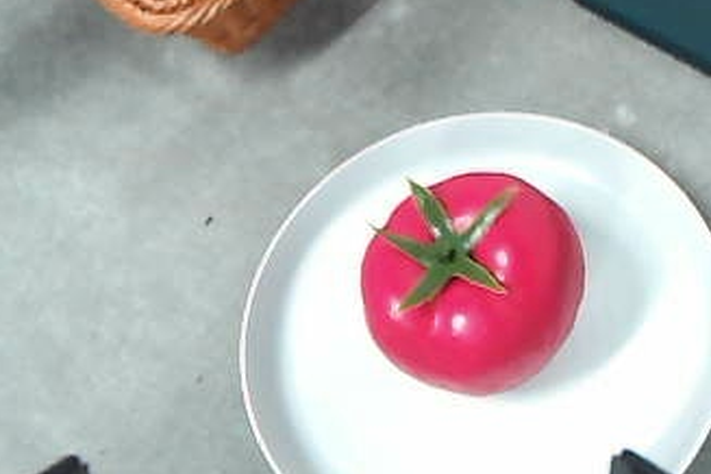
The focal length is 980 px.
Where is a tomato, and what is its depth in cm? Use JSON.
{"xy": [472, 275], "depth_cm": 32.9}
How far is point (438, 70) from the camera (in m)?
0.452
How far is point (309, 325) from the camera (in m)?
0.406
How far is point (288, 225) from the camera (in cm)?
41.5
